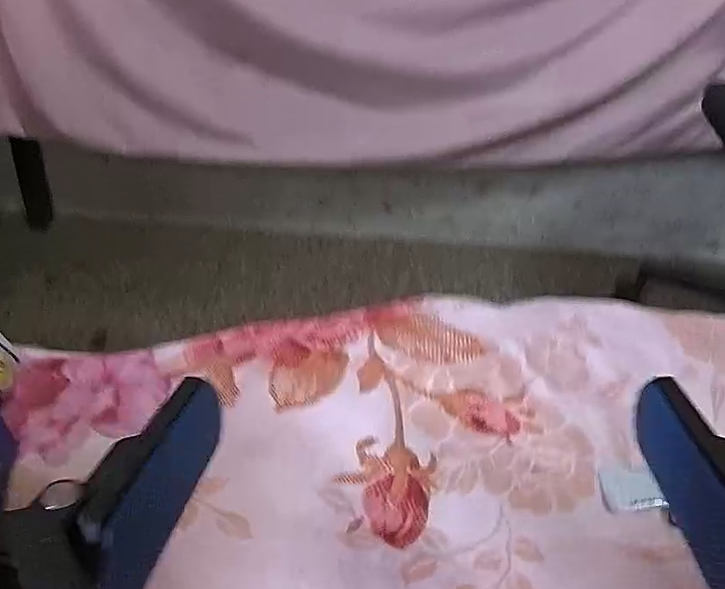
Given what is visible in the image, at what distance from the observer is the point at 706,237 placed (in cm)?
111.0

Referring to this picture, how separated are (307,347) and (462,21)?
0.731m

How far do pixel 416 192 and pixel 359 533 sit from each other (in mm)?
950

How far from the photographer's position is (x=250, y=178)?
1.058 meters

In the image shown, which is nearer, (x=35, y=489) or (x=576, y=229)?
(x=35, y=489)

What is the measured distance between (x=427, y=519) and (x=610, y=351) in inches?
5.39

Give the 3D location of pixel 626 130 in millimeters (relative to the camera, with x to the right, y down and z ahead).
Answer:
(489, -300, 870)

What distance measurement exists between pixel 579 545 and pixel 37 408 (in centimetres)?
22.7

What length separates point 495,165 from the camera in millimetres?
931

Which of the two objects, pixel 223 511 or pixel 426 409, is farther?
pixel 426 409

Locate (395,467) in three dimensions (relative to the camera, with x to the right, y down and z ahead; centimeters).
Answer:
(1.1, 6.7, 19.8)

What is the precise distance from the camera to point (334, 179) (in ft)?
3.467

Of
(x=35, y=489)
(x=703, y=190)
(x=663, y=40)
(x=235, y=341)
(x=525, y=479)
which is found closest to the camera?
(x=35, y=489)

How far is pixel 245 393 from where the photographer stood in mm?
223

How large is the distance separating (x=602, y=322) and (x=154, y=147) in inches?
33.70

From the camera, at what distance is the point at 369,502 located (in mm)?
184

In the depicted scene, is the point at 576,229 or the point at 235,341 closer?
the point at 235,341

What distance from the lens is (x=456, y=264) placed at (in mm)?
1094

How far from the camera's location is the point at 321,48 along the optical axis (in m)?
0.796

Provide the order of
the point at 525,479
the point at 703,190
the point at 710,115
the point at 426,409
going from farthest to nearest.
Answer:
1. the point at 703,190
2. the point at 710,115
3. the point at 426,409
4. the point at 525,479

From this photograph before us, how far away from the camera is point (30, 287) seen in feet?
3.122

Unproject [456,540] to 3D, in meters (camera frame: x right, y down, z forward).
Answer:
(0.031, 0.088, 0.174)

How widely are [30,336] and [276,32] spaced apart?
2.302 feet
